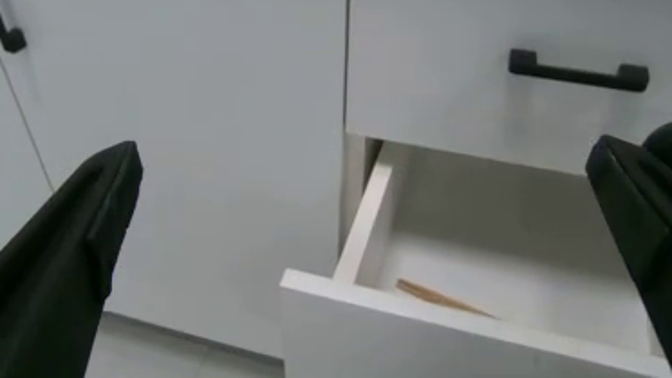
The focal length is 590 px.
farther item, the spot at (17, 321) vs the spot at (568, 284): the spot at (568, 284)
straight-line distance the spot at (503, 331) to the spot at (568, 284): 28.0 cm
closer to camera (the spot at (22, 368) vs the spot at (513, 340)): the spot at (22, 368)
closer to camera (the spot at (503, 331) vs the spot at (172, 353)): the spot at (503, 331)
